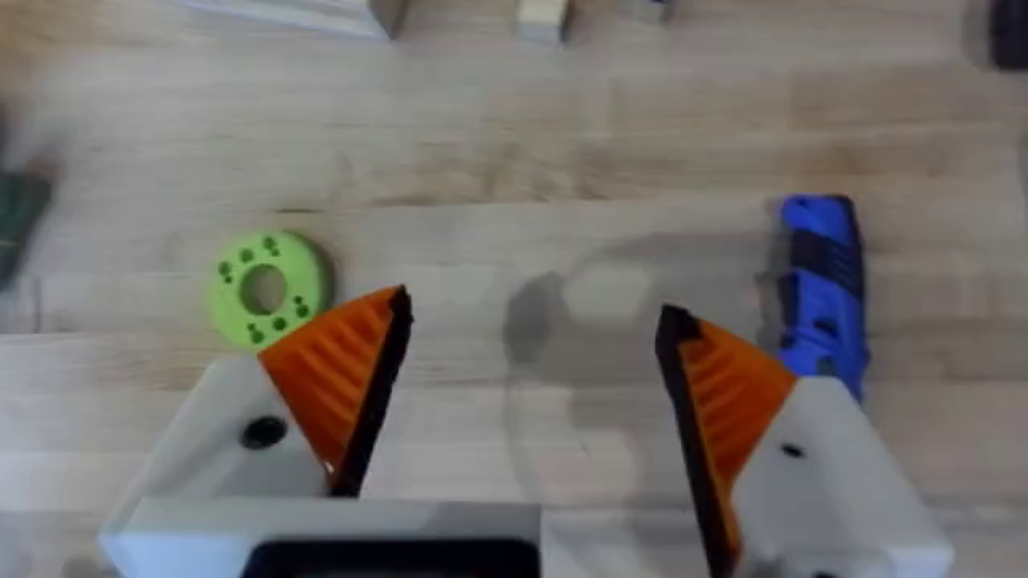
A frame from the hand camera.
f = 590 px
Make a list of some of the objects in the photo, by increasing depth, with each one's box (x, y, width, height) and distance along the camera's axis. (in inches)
blue screwdriver handle: [777, 194, 92, 209], 14.6 in
green ring: [207, 231, 122, 119], 16.7 in

